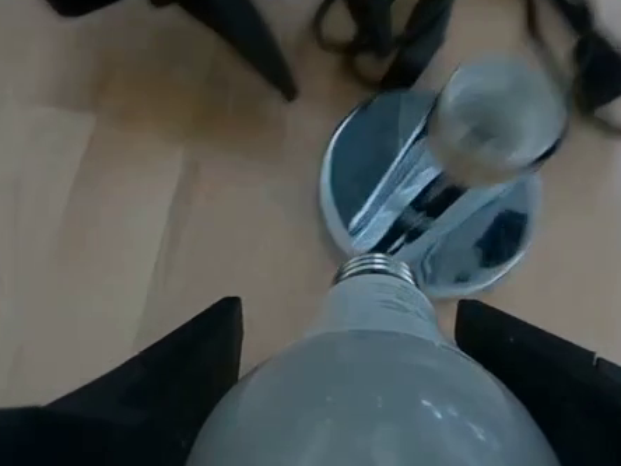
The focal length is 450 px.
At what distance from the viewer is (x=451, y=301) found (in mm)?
197

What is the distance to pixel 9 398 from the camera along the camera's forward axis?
165mm

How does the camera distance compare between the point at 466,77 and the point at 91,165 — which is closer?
the point at 466,77

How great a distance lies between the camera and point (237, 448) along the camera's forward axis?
60 millimetres

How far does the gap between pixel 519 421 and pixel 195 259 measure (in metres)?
0.15

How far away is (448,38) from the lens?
0.792 feet

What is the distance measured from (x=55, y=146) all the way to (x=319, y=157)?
0.381 feet

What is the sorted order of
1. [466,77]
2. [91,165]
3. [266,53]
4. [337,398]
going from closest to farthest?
[337,398], [466,77], [266,53], [91,165]

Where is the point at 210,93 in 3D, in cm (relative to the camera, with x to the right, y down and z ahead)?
(-4.7, -6.6, 21.3)

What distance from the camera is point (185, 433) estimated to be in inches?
2.74

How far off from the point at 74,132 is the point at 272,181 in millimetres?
89

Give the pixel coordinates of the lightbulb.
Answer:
[375, 389]

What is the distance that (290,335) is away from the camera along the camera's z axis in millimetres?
185

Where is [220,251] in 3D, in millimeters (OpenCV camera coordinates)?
(-38, 8, 192)

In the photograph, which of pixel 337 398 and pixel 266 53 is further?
pixel 266 53

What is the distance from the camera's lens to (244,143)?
208 millimetres

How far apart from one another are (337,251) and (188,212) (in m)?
0.07

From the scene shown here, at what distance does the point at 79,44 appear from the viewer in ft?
0.69
